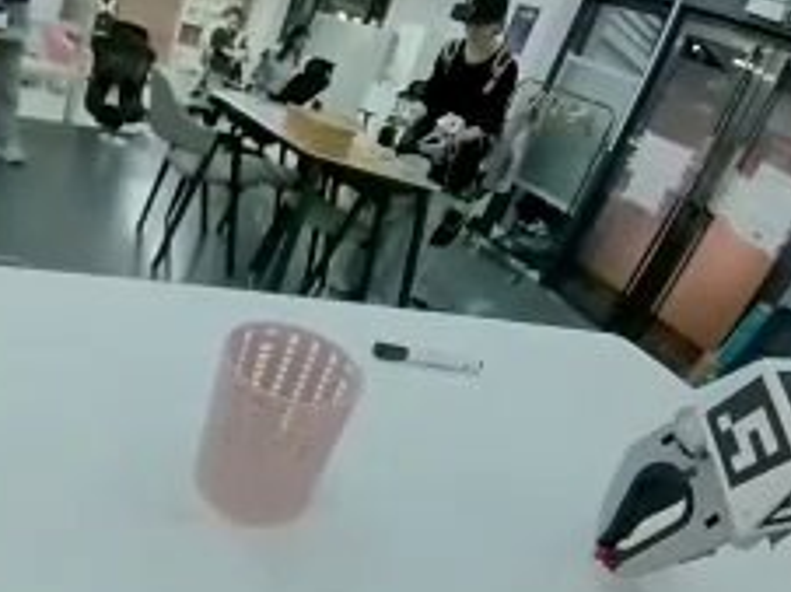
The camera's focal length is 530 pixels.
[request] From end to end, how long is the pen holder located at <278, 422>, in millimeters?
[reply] 129
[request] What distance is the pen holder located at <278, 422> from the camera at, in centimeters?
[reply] 29.3
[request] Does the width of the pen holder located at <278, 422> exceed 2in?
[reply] yep
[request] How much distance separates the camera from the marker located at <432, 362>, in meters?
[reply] 0.620
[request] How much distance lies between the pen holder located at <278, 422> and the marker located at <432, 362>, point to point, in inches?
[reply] 14.0
